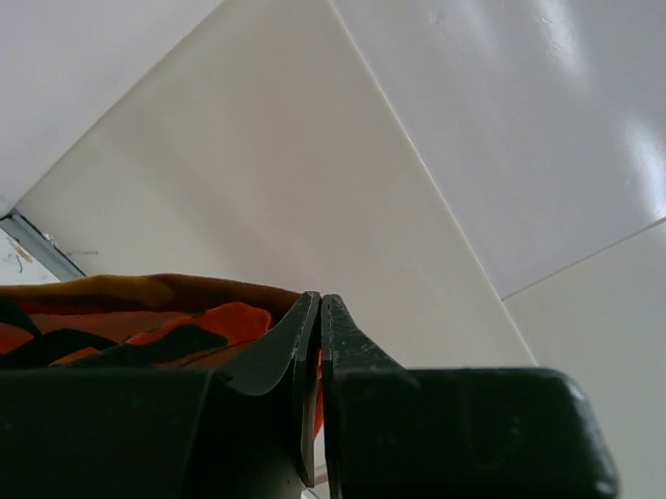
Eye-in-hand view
Question: Which is farther out, the spot at (384, 289) or the spot at (2, 119)?
Answer: the spot at (384, 289)

Question: Range to the spot at (238, 169)?
Answer: ~61.3 cm

Question: What is the distance between the camera and the spot at (353, 36)?
Answer: ~55.5 cm

Question: What's the distance to the spot at (285, 227) from the camera position?
Answer: ~65.4 cm

Question: What's the depth to the spot at (52, 166)?
Answer: ~60.8 cm

